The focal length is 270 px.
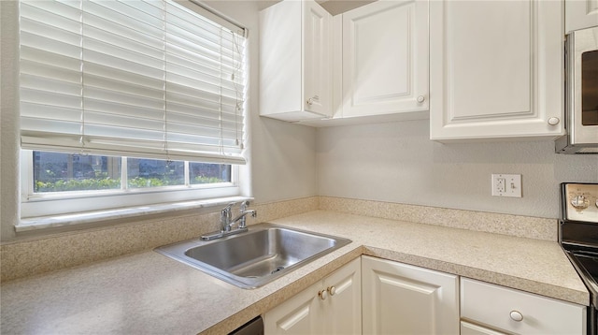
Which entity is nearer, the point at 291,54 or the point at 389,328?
the point at 389,328

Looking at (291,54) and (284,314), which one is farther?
(291,54)

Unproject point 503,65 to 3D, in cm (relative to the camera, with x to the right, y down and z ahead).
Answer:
(87, -43, 114)

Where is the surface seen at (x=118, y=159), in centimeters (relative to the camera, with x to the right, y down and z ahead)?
(-79, -3, 117)

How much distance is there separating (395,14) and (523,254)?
1.27 metres

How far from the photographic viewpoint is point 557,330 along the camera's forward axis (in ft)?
2.77

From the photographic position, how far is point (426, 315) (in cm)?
108

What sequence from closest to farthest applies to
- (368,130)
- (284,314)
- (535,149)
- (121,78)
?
(284,314) → (121,78) → (535,149) → (368,130)

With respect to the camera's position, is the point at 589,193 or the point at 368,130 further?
the point at 368,130

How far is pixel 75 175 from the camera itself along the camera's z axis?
3.47 ft

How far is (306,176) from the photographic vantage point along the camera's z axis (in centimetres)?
204

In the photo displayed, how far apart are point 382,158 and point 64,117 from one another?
164 cm

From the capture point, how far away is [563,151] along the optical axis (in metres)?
1.21

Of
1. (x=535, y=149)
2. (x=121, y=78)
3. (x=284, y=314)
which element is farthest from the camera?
(x=535, y=149)

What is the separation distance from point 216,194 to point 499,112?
1436mm

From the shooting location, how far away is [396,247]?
117 cm

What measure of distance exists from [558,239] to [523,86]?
2.45 ft

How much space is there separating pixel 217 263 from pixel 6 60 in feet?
3.37

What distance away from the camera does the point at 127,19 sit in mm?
1124

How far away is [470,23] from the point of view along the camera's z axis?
3.95 feet

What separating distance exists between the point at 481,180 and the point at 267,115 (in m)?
1.27

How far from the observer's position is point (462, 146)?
1.53 m

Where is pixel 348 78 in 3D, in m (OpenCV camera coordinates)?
(0.30, -0.54, 1.62)
